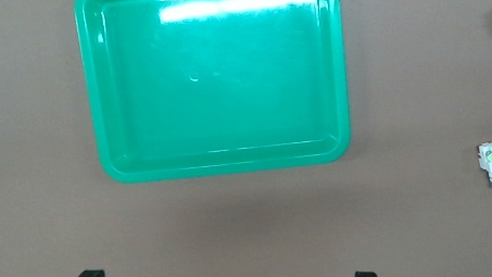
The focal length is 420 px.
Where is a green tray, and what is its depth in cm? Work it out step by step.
Location: (214, 62)
Opposite edges: (87, 84), (342, 55)
Size in the image = sqrt((342 - 87)**2 + (84 - 55)**2) = 257 px
True size ~ 32.6 cm
Depth = focal length * true size / size in the image = 420 * 32.6 / 257 = 53.3 cm
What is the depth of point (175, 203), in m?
0.601
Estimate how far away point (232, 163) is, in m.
0.564
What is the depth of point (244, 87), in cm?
56.8
